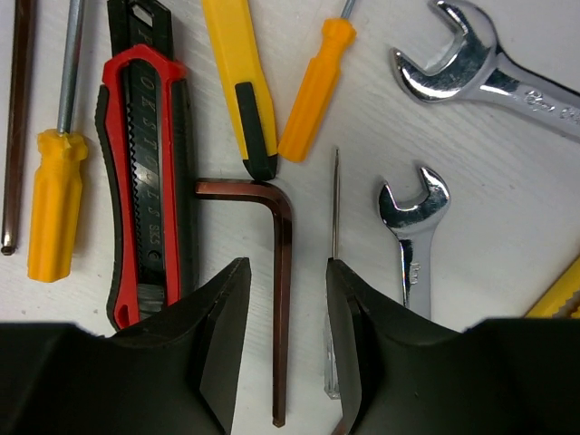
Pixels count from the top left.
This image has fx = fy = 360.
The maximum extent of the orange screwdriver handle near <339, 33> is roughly 0.050 m.
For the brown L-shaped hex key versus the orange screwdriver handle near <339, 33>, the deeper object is the brown L-shaped hex key.
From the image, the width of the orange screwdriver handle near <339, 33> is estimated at 0.011 m.
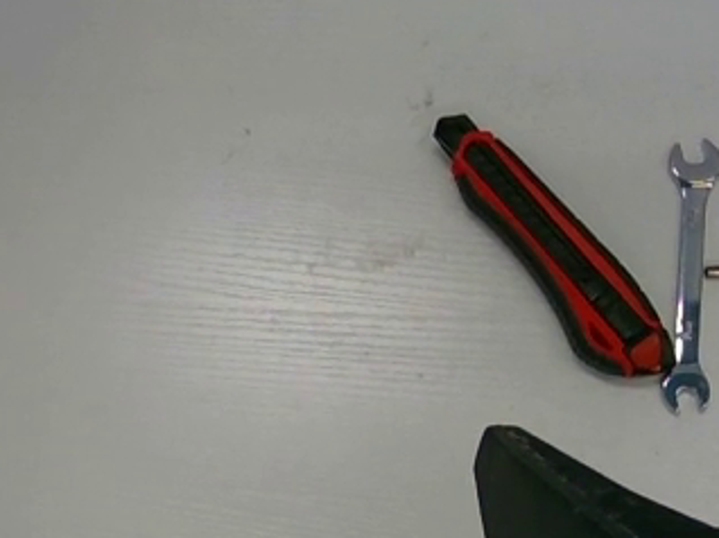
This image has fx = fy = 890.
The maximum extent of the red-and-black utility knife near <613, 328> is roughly 0.155 m.
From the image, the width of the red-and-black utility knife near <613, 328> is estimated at 0.032 m.
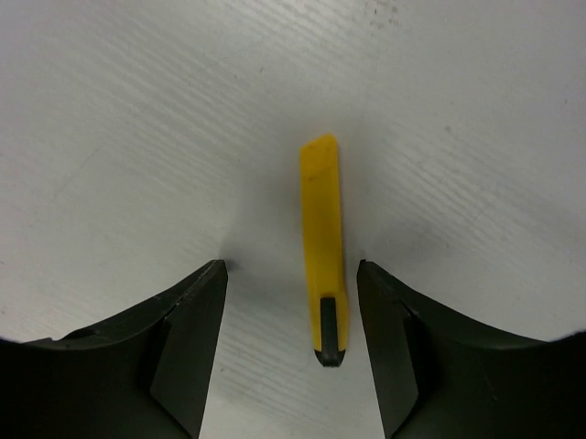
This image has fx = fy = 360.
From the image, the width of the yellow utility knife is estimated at 0.014 m.
